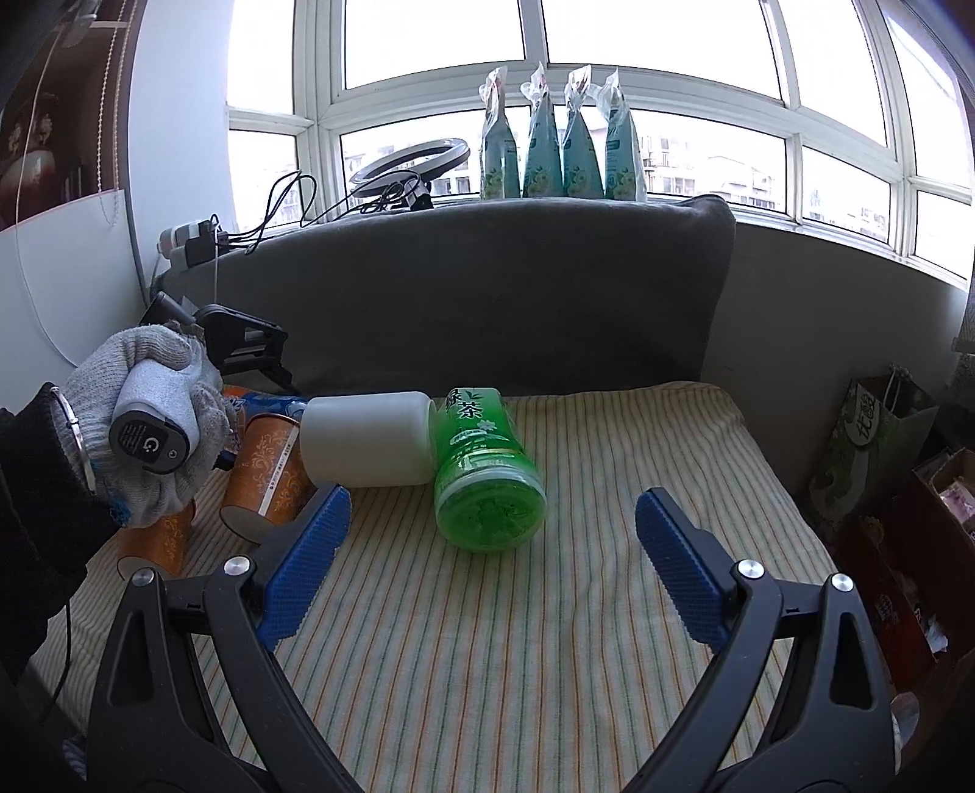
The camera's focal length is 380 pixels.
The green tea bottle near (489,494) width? Roughly 6 cm.
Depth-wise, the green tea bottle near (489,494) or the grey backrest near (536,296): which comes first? The green tea bottle.
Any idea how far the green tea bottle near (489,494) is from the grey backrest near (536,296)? Roughly 24 cm.
